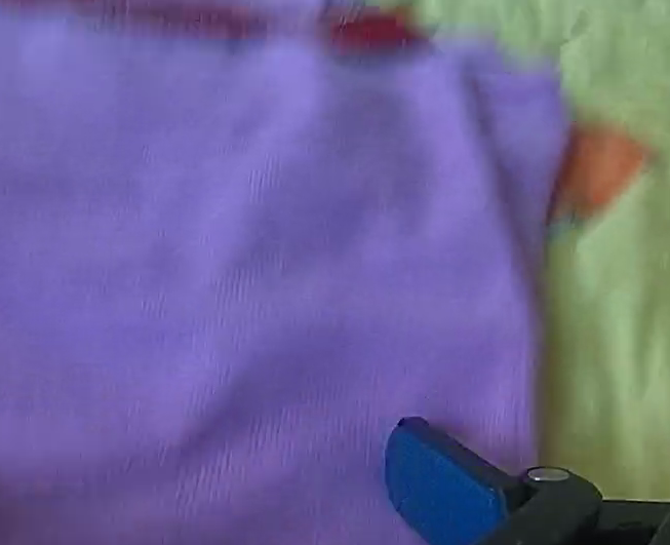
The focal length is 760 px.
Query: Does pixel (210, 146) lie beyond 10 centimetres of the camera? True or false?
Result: true
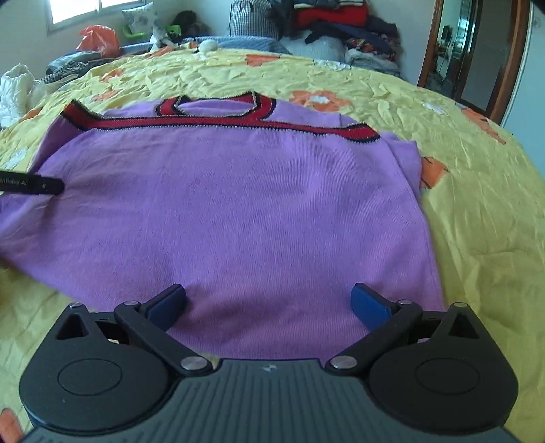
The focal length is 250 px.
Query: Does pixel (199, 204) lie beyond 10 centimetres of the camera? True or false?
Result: true
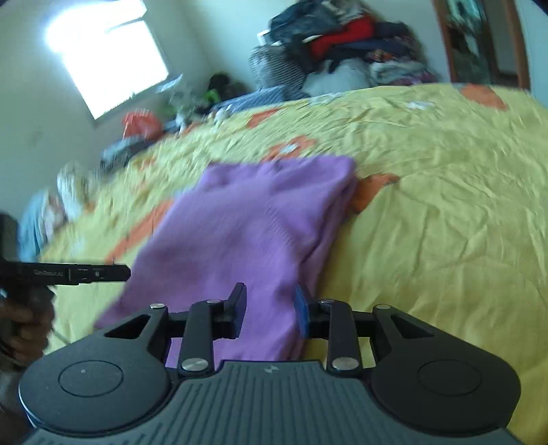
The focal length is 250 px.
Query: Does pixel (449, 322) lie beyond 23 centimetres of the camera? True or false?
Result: false
